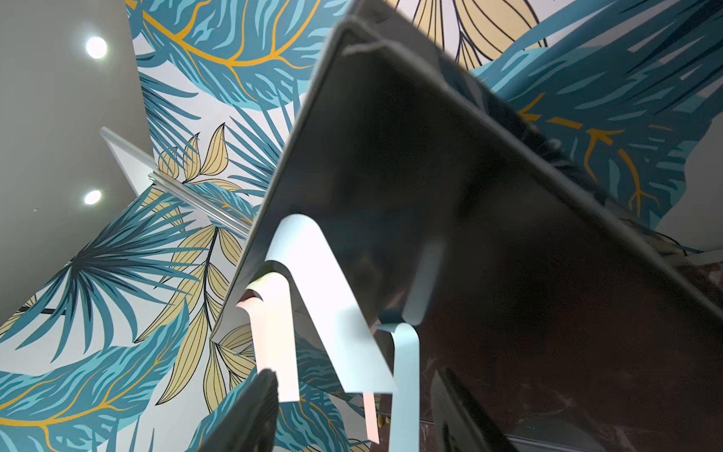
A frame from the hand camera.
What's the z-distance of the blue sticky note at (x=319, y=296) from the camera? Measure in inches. It's roughly 5.0 inches from the lens.
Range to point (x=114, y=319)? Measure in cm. The depth is 69.1 centimetres.
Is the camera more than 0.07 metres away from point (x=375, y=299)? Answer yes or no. Yes.
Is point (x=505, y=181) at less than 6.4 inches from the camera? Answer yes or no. Yes.
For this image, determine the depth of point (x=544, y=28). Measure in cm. 30.8 centimetres from the camera.
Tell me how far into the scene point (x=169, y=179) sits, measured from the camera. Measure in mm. 850 millimetres from the camera.
